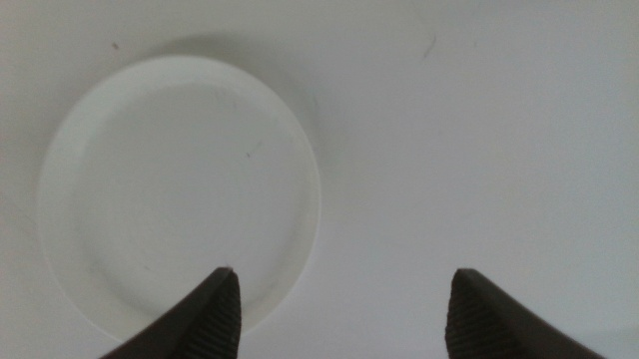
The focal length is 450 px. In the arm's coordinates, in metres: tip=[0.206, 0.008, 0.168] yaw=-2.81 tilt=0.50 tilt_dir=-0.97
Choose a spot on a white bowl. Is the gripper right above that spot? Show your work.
White bowl: at (180, 189)
Going straight down, the gripper lands at: (367, 267)
Offset right in the picture ≈ -0.121 m
Offset up in the picture ≈ 0.049 m
Picture right, in the arm's axes = (cos(yaw), sin(yaw)) = (cos(-2.81), sin(-2.81)) = (-0.946, -0.326)
Picture up, in the arm's axes = (-sin(yaw), cos(yaw)) = (0.326, -0.946)
Move = offset right · picture right + offset up · picture up = -0.121 · (-0.946, -0.326) + 0.049 · (0.326, -0.946) = (0.130, -0.007) m
Target = tip + move = (0.206, 0.008) + (0.130, -0.007) = (0.336, 0.001) m
Length of the move = √(0.130² + (-0.007)²) = 0.130 m
Lined up (within 0.02 m)? 0.130 ≥ 0.02, so no
